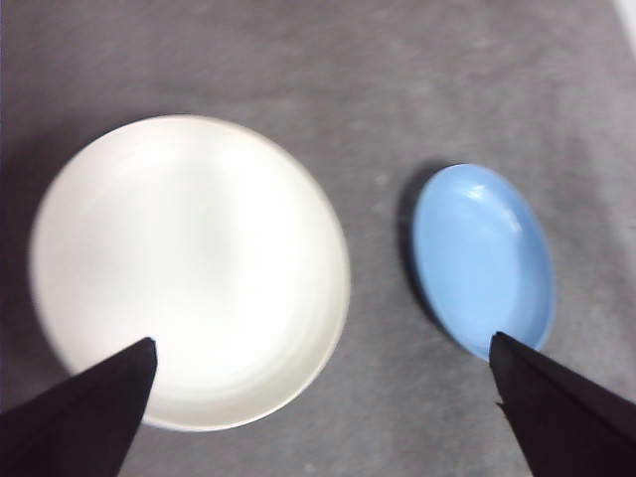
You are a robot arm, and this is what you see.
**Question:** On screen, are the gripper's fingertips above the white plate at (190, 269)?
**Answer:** No.

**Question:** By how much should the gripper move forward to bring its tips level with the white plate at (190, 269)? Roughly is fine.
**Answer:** In the pointing direction, the distance still to close between the jaws and the white plate at (190, 269) is 17 cm.

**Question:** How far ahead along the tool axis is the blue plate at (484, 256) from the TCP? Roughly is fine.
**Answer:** Depth-wise, along the approach, the blue plate at (484, 256) lies in front of the fingers by 32 cm.

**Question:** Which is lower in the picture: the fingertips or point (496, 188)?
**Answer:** In the picture, the fingertips appear lower than point (496, 188).

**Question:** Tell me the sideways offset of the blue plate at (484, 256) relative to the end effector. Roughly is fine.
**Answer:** The horizontal offset in the image from the tool tip to the blue plate at (484, 256) is 16 cm to the right.

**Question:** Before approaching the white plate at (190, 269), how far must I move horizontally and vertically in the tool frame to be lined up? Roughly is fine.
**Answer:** Aligning the claw with the white plate at (190, 269) in the tool frame takes 9 cm to the left and 6 cm down.

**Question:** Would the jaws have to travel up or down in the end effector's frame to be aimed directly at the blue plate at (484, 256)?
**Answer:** For pointing at the blue plate at (484, 256), the required vertical shift in the gripper's own frame is down.

